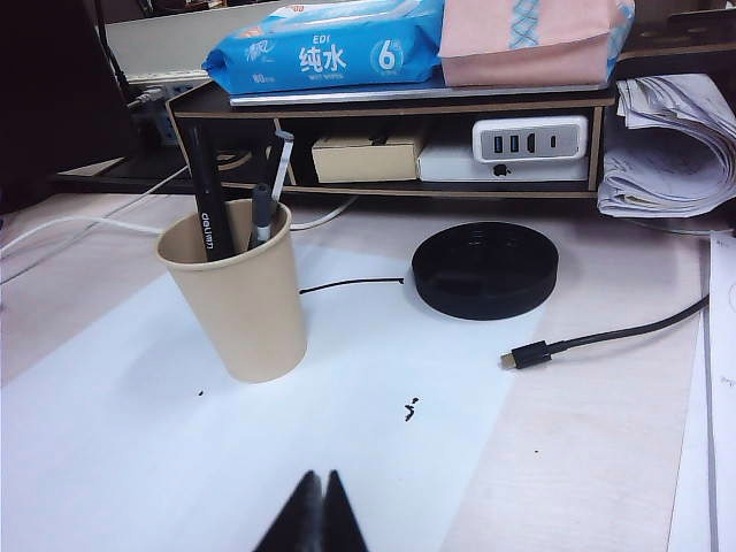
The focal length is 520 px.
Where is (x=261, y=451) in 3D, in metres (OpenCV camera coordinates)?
(-0.059, 0.093, 0.275)

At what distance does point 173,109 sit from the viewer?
460mm

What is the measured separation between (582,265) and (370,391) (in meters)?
0.18

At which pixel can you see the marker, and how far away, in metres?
(211, 194), 0.299 metres

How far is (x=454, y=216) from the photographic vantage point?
1.508 feet

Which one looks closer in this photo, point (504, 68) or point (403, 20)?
point (504, 68)

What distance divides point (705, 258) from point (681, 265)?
2.0 cm

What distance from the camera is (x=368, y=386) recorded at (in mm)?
303

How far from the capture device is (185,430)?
29.6cm

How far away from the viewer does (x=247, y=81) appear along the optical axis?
427mm

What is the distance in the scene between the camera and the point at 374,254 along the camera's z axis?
425mm

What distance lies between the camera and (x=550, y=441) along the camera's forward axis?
0.26m

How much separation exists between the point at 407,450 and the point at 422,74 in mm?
262

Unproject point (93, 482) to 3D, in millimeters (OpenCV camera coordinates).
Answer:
(-147, 109, 274)

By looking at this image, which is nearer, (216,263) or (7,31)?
(216,263)

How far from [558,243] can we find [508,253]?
0.05 metres

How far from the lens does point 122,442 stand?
11.61 inches

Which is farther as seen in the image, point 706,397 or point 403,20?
point 403,20
